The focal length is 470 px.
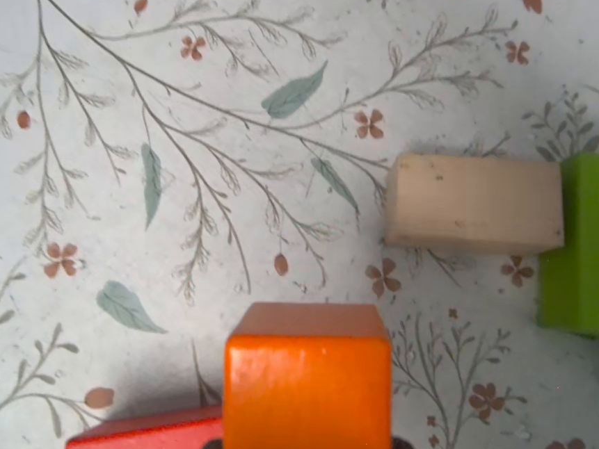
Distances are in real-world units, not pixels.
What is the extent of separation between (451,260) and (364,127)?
65 mm

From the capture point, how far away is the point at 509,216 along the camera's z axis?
0.540ft

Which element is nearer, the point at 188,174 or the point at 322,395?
the point at 322,395

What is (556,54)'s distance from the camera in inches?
8.14

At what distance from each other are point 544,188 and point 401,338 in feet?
0.247

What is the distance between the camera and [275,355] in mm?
80

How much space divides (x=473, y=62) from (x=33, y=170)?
0.197 metres

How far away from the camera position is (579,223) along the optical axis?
0.164 metres

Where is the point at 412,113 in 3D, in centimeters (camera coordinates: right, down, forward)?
(5.0, -4.6, 20.3)

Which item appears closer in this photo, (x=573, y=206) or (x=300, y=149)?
(x=573, y=206)

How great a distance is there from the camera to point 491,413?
181 mm

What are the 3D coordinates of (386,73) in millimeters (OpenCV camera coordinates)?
(39, -64, 207)

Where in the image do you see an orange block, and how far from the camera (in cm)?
[307, 393], 7.9 cm

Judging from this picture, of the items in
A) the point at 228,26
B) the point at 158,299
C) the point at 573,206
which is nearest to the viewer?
the point at 573,206

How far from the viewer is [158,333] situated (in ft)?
0.618

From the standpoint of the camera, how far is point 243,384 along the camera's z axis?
0.080 metres

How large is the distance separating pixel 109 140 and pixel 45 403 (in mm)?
101

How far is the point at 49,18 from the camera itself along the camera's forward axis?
21.5 cm
